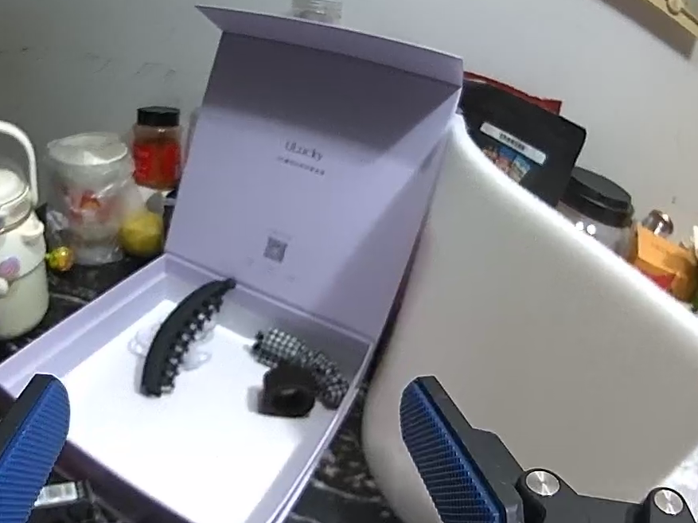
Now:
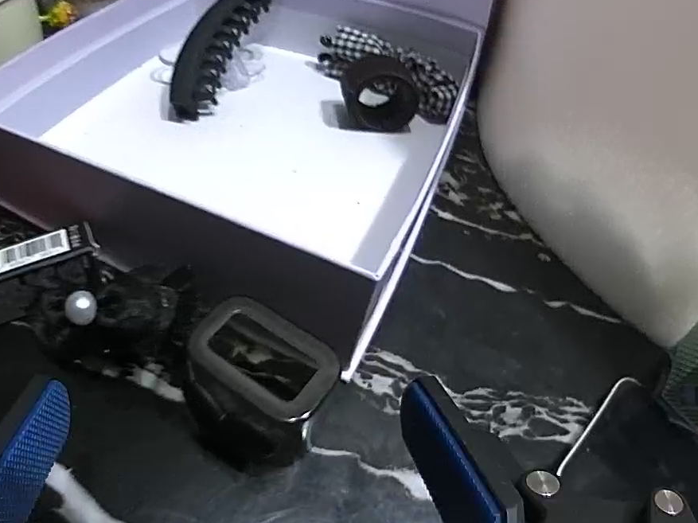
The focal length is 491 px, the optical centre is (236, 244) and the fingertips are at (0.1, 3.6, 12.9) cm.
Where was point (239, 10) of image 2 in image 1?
[196, 312]
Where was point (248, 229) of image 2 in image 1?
[182, 519]
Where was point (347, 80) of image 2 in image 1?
[265, 385]
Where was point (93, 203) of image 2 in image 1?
[88, 470]
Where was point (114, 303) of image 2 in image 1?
out of view
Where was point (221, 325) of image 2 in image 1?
out of view
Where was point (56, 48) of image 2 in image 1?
[60, 331]
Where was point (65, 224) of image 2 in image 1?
[73, 478]
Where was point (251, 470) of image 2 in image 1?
out of view
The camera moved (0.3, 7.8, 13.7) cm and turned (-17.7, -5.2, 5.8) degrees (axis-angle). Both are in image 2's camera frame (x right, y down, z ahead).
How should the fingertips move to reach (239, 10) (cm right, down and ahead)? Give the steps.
Same point in image 1: (196, 312)
Lens distortion: too large to triangulate
Estimated depth ≈ 29.2 cm
Right of the camera ≈ 0.2 cm
Down from the camera ≈ -15.1 cm
Offset = (right, down, depth) − fingertips = (0.2, -15.1, 29.2) − (0.1, 3.6, 12.9) = (0.1, -18.7, 16.3) cm
If I closed now, would that point be between the fingertips? no
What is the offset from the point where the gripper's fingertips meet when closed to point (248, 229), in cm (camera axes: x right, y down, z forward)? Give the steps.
Same point in image 1: (182, 519)
Lens distortion: too large to triangulate
Estimated depth ≈ 14.9 cm
Right of the camera = (x − centre x) × depth / focal length = (248 − 236) × 14.9 / 491 = 0.4 cm
Down from the camera = (y − centre y) × depth / focal length = (229 − 244) × 14.9 / 491 = -0.5 cm
Offset = (right, down, depth) − fingertips = (0.4, -0.5, 14.9) − (0.1, 3.6, 12.9) = (0.3, -4.1, 2.0) cm
If I closed now, would that point be between the fingertips? no
